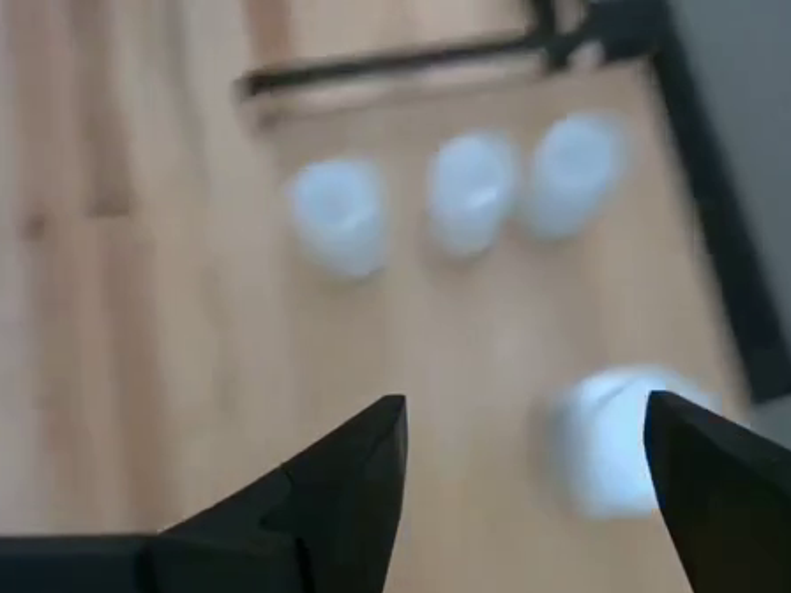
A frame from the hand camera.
Q1. Left or right: which lateral move takes the gripper away from the white cap at pixel (580, 152)?
A1. Left

Q2. gripper needs to line up with the white bottle at pixel (474, 166) — move left or right?
A2. Left

